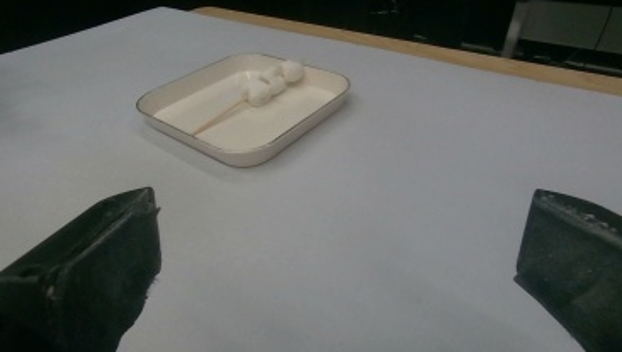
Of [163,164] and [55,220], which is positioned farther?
[163,164]

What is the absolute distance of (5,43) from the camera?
622 millimetres

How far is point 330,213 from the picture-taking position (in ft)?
0.753

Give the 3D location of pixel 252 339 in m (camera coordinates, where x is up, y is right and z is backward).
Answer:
(-0.075, -0.027, -0.167)

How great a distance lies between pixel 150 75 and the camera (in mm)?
412

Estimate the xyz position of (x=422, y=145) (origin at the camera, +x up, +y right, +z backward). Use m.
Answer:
(0.023, 0.085, -0.284)

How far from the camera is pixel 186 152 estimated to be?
0.943 ft

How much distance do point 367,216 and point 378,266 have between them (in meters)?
0.037

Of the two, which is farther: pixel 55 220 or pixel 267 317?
pixel 55 220

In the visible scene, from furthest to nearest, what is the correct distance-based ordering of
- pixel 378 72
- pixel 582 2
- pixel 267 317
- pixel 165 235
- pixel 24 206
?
pixel 582 2
pixel 378 72
pixel 24 206
pixel 165 235
pixel 267 317

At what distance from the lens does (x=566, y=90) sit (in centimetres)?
34.3

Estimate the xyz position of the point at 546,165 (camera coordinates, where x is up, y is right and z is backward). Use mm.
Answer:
(7, 162, -259)

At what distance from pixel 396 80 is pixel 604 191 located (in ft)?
0.658

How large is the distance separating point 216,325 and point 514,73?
0.392 m

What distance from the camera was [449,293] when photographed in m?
0.183

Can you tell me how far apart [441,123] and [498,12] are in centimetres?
157.1

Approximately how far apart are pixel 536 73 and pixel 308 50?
9.95 inches

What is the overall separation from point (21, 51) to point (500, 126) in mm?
602

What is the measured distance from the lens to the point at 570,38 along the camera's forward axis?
1418 millimetres

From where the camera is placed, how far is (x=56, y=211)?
239mm

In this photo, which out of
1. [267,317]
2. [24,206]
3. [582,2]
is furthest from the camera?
[582,2]

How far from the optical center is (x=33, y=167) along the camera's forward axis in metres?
0.279
